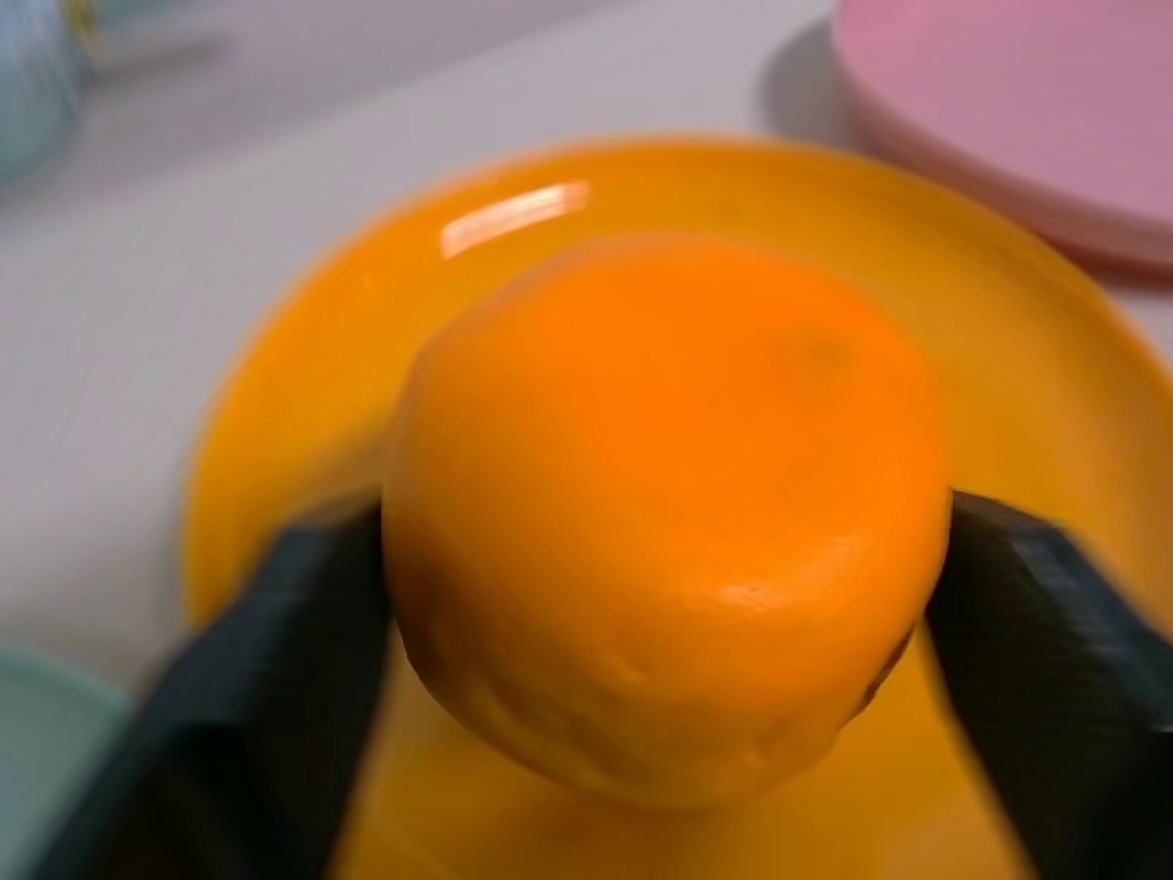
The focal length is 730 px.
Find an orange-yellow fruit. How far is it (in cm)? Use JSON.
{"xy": [668, 514], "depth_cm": 6.8}
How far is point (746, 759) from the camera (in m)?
0.072
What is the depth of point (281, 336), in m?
0.163
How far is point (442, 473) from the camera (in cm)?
7.4
